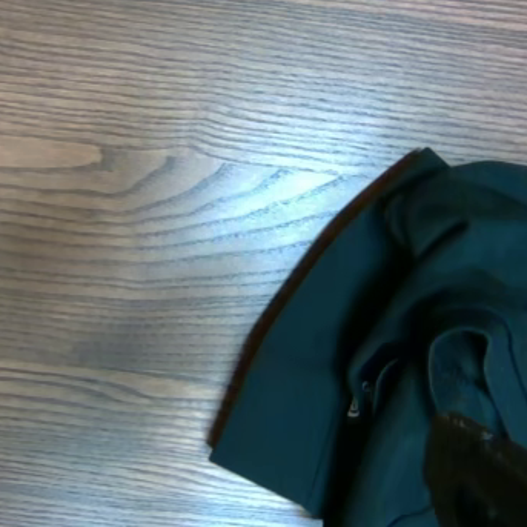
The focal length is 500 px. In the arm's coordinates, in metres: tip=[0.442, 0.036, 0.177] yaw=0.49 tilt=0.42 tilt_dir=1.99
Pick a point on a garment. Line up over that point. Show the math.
Garment: at (504, 240)
Where the gripper would land: (178, 300)
Gap right in the image ≈ 0.172 m
Gap up in the image ≈ 0.035 m
Image right, in the arm's axes = (cos(yaw), sin(yaw)) = (cos(0.49), sin(0.49)) = (0.882, 0.471)
Image up, in the arm's axes = (-sin(yaw), cos(yaw)) = (-0.471, 0.882)
Move = gap right × image right + gap up × image up = 0.172 × (0.882, 0.471) + 0.035 × (-0.471, 0.882) = (0.135, 0.112) m
Target = tip + move = (0.442, 0.036) + (0.135, 0.112) = (0.577, 0.148) m
Length of the move = √(0.135² + 0.112²) = 0.175 m
Lined up already (within 0.02 m)? 0.175 ≥ 0.02, so no
